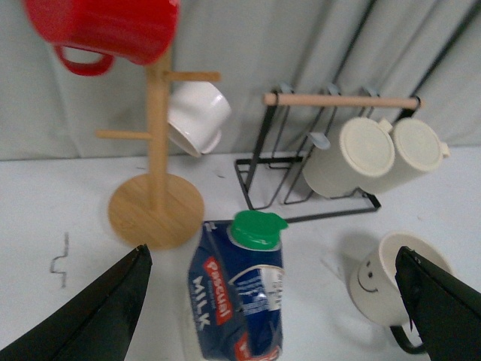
If you subtract the horizontal image position of the green cap @ column 256, row 229 from that of the red cup, measured from the left edge, is the result positive? no
On a centred gripper, which side is a bumper pad against the red cup least needed, right or left? right
Suppose the image is a map with north at the bottom. Is the red cup north of the green cap @ column 256, row 229? no
